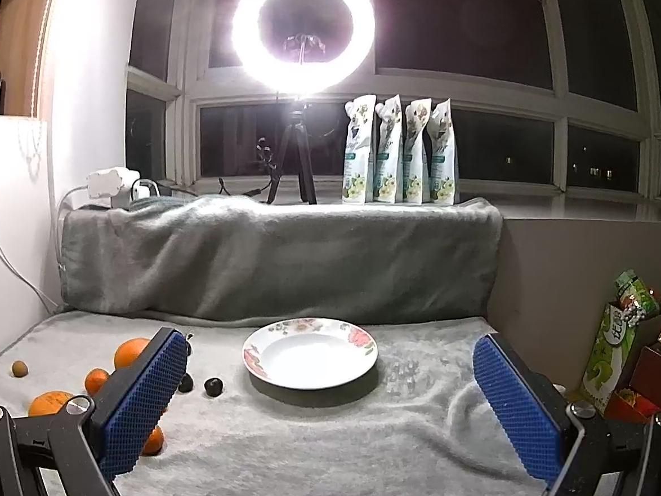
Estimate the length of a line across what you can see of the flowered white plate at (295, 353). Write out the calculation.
True size: about 17.9 cm
Opposite edges: (242, 353), (377, 353)
Size in pixels = 377 - 242 = 135 px
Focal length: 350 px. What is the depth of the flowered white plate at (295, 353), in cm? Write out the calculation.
Distance from the camera = focal length * true size / size in pixels = 350 * 17.9 / 135 = 46.4 cm
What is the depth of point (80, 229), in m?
0.544
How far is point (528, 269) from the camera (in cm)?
57.7
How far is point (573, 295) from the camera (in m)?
0.592
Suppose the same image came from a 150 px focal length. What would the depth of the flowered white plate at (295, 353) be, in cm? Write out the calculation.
Distance from the camera = focal length * true size / size in pixels = 150 * 17.9 / 135 = 19.9 cm
